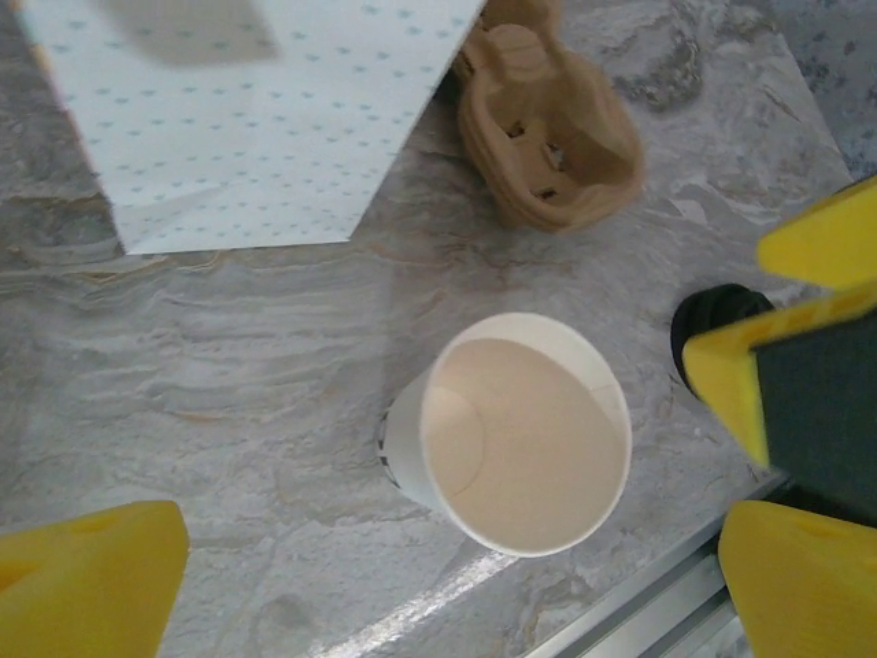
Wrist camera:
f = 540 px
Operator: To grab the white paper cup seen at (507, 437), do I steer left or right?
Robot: right
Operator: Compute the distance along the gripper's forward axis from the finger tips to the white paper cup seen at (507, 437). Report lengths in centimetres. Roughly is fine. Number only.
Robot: 16
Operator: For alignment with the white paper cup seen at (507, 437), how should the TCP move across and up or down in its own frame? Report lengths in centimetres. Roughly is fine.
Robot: 3 right, 10 down
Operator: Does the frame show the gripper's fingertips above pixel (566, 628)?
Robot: yes
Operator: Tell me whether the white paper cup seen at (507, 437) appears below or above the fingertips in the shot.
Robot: above
